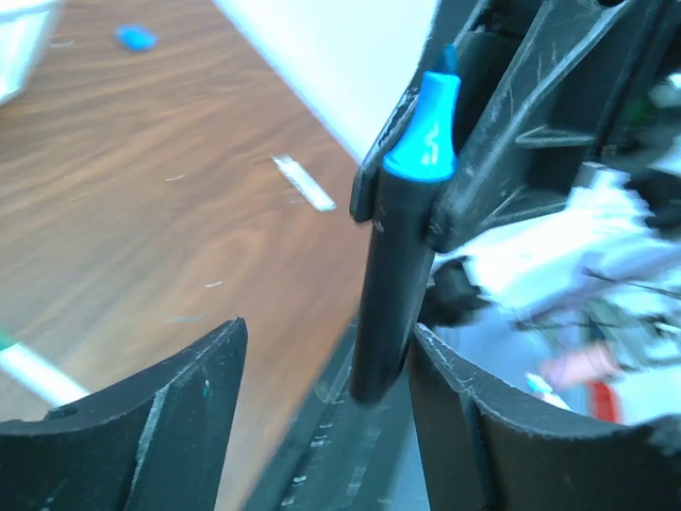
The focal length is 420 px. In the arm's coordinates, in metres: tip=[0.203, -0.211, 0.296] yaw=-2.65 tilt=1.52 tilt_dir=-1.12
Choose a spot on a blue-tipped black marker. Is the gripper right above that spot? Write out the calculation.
Blue-tipped black marker: pixel (419, 164)
Going straight down, the gripper lands at: (324, 327)
Error right in the image ≈ -0.026 m (measured parallel to the ground, though from here the point appears right of the landing spot)
Error up in the image ≈ 0.003 m
Image right, in the arm's axes = (cos(yaw), sin(yaw)) = (cos(-2.65), sin(-2.65)) = (-0.882, -0.472)
Image up, in the arm's axes = (-sin(yaw), cos(yaw)) = (0.472, -0.882)
Move = error right * image right + error up * image up = -0.026 * (-0.882, -0.472) + 0.003 * (0.472, -0.882) = (0.024, 0.010) m
Goal = tip + move = (0.203, -0.211) + (0.024, 0.010) = (0.227, -0.201) m
Length of the move = sqrt(0.024^2 + 0.010^2) = 0.026 m
Lined up (within 0.02 m)? 0.026 >= 0.02, so no
